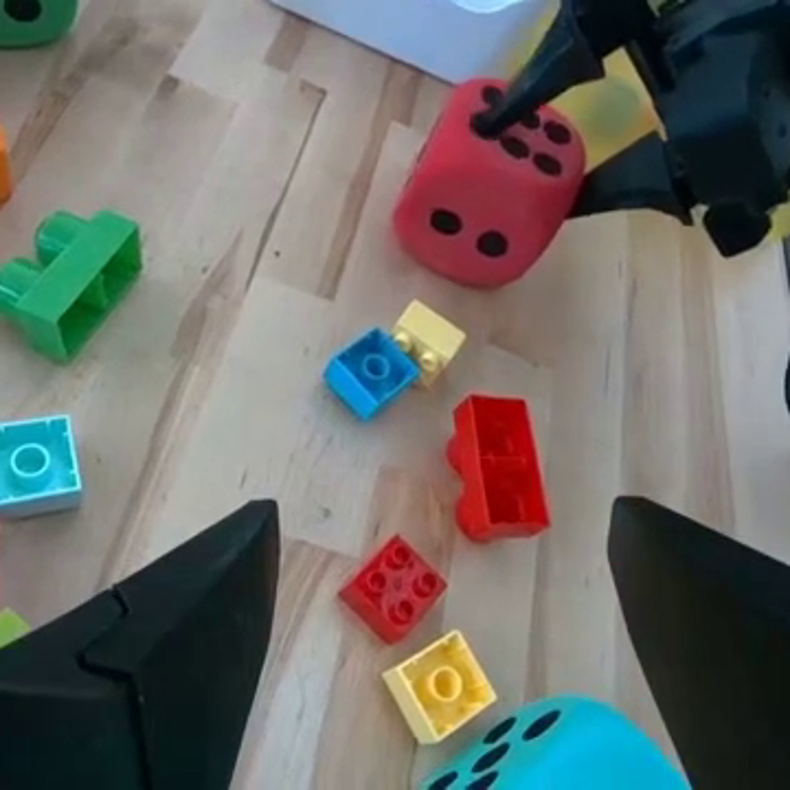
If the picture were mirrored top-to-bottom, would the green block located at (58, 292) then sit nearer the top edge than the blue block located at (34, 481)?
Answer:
no
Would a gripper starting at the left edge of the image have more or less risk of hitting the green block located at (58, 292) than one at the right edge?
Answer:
more
